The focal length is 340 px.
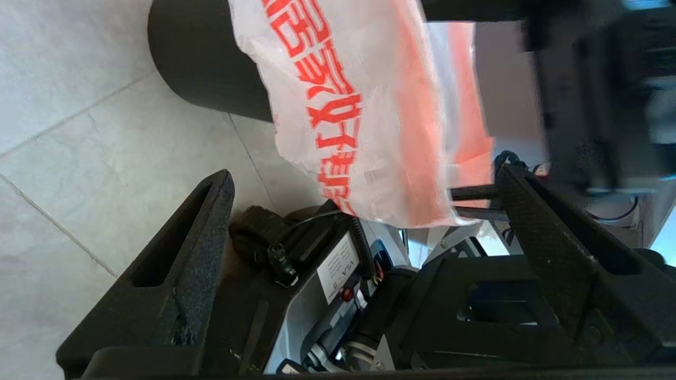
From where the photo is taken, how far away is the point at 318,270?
1.635ft

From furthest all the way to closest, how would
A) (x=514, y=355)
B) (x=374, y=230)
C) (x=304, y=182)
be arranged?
1. (x=304, y=182)
2. (x=374, y=230)
3. (x=514, y=355)

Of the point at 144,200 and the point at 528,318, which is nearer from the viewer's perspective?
the point at 528,318

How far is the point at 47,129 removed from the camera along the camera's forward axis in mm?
403

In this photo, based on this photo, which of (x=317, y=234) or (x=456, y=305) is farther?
(x=317, y=234)

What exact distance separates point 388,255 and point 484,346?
0.35 metres

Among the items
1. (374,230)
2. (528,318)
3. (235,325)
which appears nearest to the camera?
(528,318)

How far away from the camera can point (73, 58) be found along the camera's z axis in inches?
16.07

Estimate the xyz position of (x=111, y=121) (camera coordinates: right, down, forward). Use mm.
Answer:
(-296, -95, 455)

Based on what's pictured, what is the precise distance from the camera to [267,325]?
0.47 meters

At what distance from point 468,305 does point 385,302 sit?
13.9cm

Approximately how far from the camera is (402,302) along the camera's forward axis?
49.5 cm

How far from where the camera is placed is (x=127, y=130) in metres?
0.47

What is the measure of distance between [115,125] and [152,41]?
0.403 ft

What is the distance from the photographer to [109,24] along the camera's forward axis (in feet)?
1.41

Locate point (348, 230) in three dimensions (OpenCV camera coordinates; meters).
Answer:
(0.020, 0.059, 0.544)

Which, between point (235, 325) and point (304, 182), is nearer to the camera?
point (235, 325)

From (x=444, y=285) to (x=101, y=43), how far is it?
1.759 ft

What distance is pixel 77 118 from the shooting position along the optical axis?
42.4 centimetres

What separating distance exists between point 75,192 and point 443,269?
49.8cm

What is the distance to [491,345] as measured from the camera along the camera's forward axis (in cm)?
35.4

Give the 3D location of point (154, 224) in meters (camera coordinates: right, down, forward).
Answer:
(-0.281, 0.048, 0.535)

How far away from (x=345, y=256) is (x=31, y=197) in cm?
41.2
